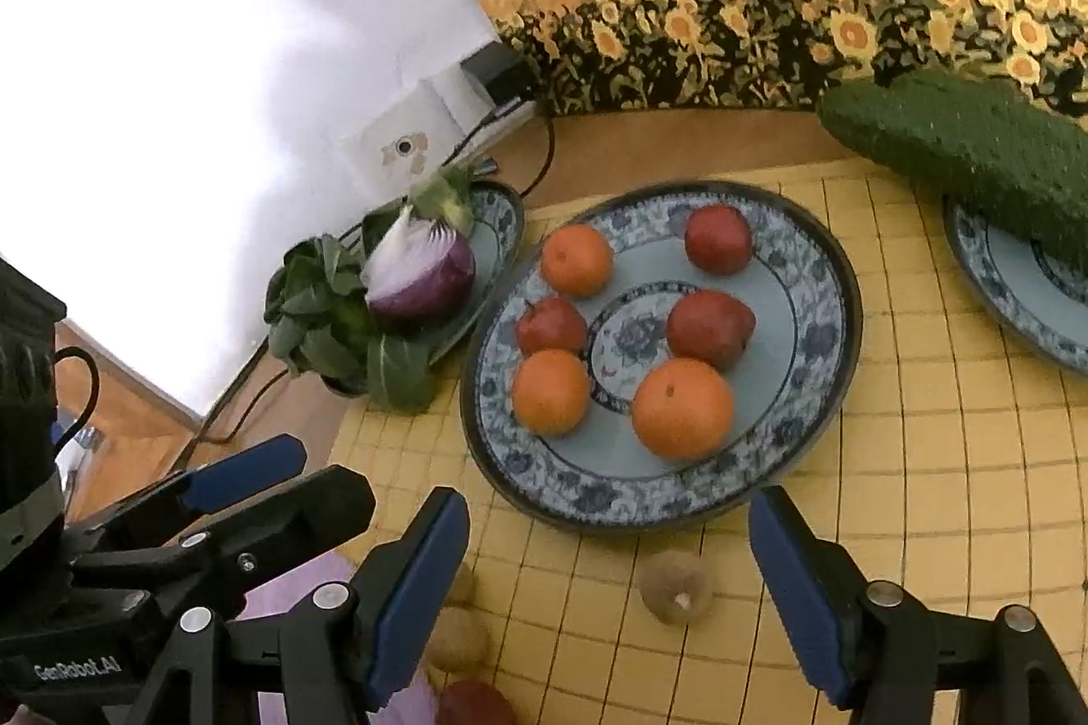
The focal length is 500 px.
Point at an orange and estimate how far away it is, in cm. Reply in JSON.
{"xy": [681, 409], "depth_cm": 16.0}
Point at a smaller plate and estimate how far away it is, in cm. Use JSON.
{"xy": [1017, 269], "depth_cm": 15.9}
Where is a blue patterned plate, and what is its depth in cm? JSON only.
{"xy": [590, 479], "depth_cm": 19.0}
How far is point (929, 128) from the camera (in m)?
0.159
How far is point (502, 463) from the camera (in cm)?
20.1
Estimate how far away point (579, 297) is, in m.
0.238
